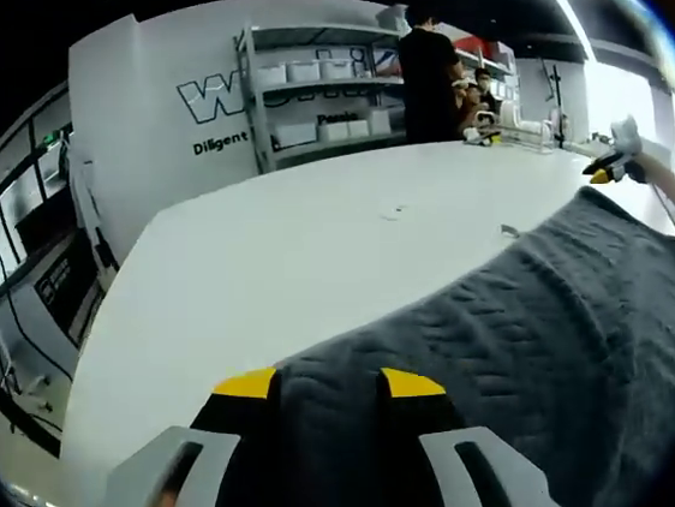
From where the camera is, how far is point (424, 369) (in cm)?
14.1

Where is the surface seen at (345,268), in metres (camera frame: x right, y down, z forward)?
(0.008, 0.016, 0.267)

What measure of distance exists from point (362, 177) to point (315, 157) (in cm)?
209.6

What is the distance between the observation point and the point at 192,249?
14.61 inches

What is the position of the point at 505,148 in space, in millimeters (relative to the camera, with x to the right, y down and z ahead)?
(779, -489, 924)

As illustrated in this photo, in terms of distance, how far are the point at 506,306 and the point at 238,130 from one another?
2506 millimetres

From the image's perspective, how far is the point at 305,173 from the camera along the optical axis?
70.3cm

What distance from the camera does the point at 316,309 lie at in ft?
0.715

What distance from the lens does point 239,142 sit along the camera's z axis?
2136 millimetres

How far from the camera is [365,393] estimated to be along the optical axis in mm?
132

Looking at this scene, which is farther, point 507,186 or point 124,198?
point 124,198

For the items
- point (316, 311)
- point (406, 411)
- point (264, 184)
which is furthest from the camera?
point (264, 184)

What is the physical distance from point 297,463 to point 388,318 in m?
0.120

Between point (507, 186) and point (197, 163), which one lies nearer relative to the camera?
point (507, 186)

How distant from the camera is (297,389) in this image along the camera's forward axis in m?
0.139

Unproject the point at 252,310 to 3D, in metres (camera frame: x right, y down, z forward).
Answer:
(-0.079, 0.053, 0.225)

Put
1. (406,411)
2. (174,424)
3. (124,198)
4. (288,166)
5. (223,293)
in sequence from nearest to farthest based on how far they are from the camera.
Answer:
(406,411), (174,424), (223,293), (124,198), (288,166)

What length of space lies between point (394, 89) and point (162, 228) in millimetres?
3157

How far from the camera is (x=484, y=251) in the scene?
0.257 m

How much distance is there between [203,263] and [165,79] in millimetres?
2391

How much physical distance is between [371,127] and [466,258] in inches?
97.73

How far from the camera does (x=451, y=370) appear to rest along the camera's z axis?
0.136 meters

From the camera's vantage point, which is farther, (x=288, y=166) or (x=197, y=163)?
(x=288, y=166)
